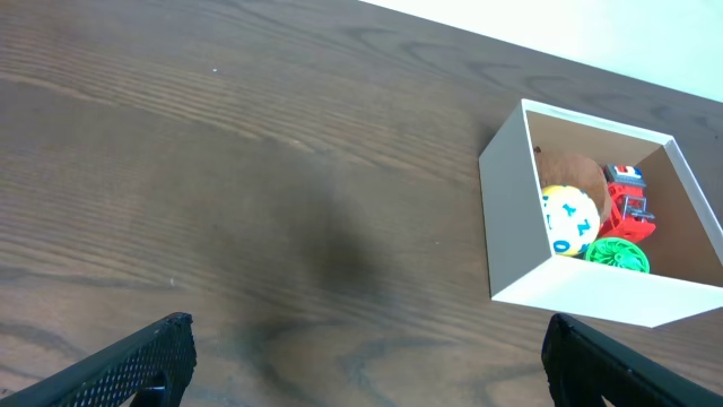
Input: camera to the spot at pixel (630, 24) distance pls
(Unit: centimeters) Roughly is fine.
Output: approximately 59 centimeters
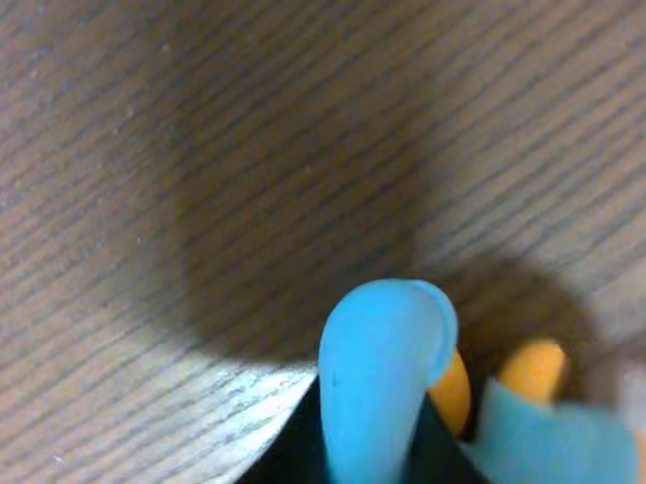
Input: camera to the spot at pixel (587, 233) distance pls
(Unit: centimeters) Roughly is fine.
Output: approximately 10 centimeters
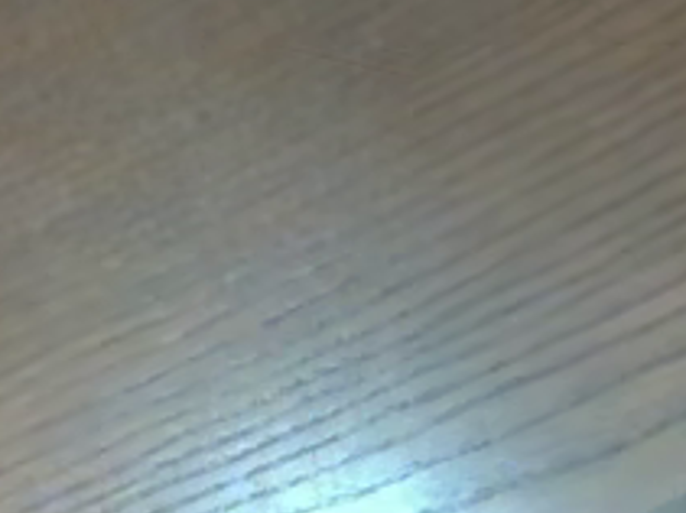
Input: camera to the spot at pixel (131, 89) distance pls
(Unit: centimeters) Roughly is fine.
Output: approximately 24 centimeters
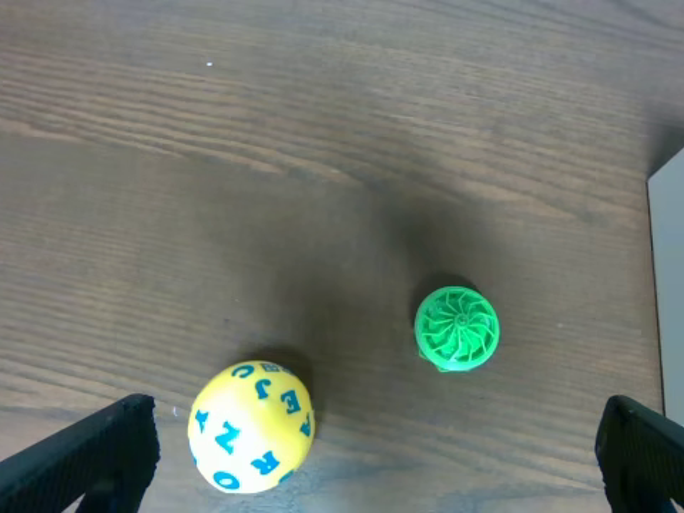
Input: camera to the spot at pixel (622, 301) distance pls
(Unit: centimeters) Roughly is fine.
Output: approximately 31 centimeters
